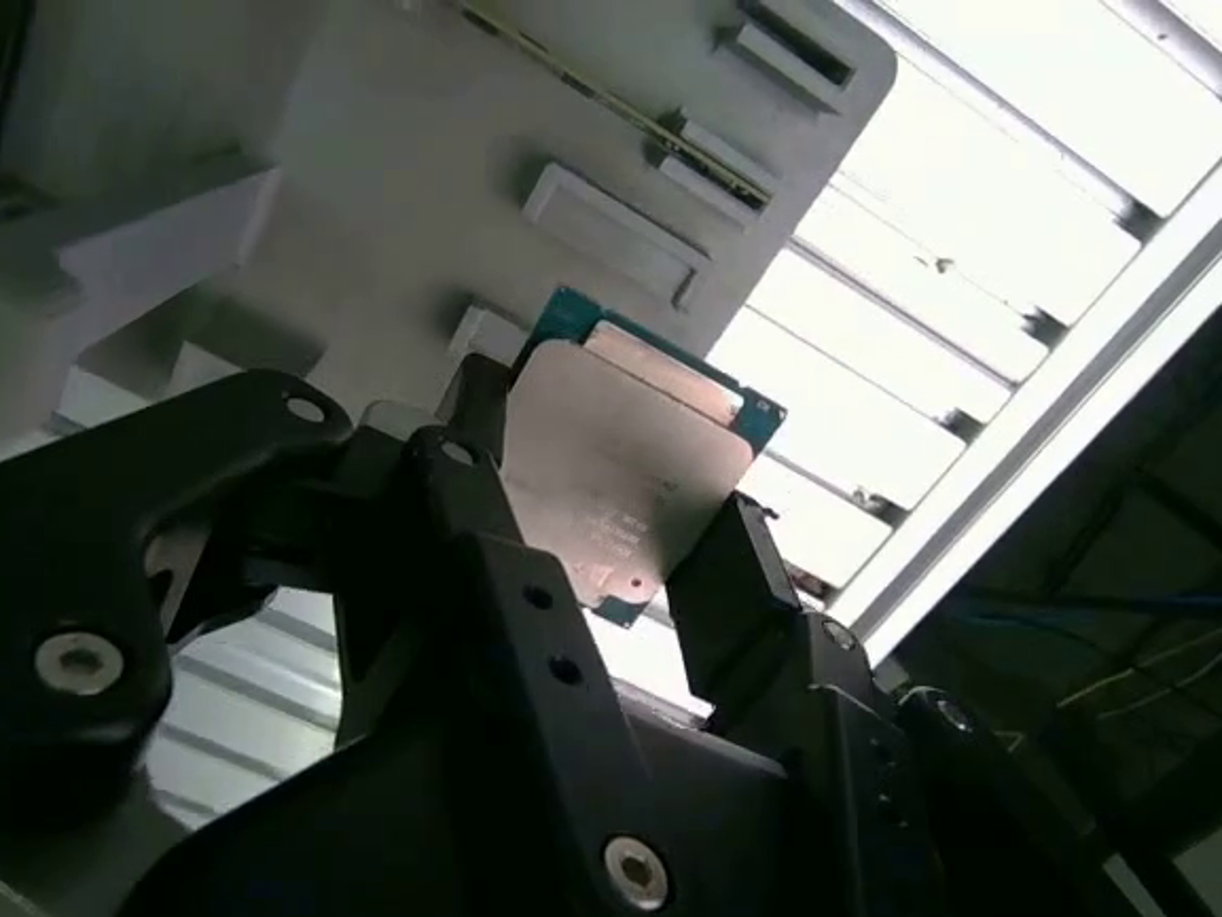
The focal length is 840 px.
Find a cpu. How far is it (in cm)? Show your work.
Pixel: (649, 435)
Endpoints: (506, 400), (709, 522)
Apparent size = √((709 − 506)² + (522 − 400)²) = 237 px
Physical size ≈ 4.2 cm
Distance = focal length × physical size / apparent size = 840 × 4.2 / 237 = 14.9 cm
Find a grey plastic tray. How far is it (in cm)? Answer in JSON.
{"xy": [407, 149], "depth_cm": 24.3}
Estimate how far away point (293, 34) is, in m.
0.230
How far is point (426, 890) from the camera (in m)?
0.062
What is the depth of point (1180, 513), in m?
1.167
